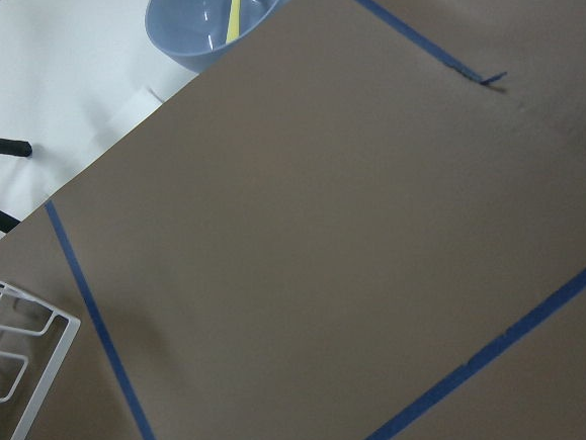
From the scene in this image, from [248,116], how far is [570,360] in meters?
0.340

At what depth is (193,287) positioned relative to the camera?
418 millimetres

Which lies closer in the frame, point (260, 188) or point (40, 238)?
point (260, 188)

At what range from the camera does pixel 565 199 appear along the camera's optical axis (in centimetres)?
34.0

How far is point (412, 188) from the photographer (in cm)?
38.3

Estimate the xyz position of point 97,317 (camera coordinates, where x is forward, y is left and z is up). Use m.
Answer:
(0.441, 0.184, -0.091)

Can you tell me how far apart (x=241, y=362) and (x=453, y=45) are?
1.084 ft

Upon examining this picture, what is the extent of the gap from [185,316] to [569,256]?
0.994 feet

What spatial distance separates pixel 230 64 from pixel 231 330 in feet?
0.928

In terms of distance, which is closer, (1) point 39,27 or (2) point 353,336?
(2) point 353,336

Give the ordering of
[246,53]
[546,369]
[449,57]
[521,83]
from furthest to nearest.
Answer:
[246,53], [449,57], [521,83], [546,369]

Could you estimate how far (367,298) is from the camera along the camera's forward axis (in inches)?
14.24

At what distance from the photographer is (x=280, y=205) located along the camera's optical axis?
1.375 ft

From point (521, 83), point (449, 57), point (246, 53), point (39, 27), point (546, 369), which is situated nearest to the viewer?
point (546, 369)

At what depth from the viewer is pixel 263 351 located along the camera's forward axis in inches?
14.72

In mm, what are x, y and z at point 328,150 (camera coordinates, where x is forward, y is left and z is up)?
(424, -32, 63)

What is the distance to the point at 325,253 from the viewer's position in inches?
15.27

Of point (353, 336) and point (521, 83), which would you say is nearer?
point (353, 336)

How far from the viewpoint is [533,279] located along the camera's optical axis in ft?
1.074

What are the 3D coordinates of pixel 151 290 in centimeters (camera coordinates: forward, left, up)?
(43.2, 13.0, -6.5)

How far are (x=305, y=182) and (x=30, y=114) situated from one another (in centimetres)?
56.6

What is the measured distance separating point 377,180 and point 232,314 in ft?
0.544

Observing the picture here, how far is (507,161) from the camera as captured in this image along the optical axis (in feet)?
1.198
